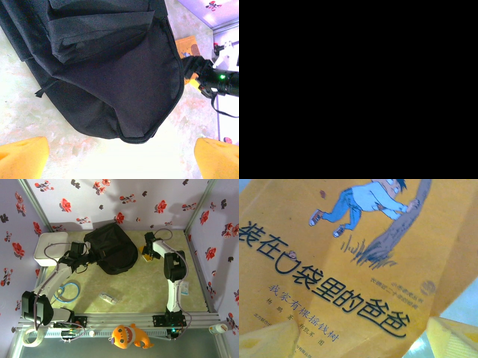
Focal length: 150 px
The fingertips would draw even with the book near (351, 253) after a forward move of 2.6 centimeters.
You point straight at the book near (351, 253) after moving 0.7 centimeters left and 3.9 centimeters up.
